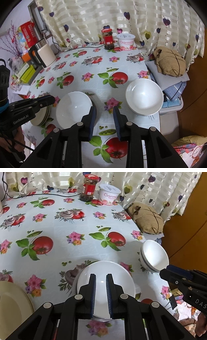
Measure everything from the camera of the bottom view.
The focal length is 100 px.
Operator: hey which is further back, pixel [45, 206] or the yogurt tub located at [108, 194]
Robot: the yogurt tub located at [108, 194]
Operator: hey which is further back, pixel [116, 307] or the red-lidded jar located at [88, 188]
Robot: the red-lidded jar located at [88, 188]
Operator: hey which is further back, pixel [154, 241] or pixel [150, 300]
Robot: pixel [154, 241]
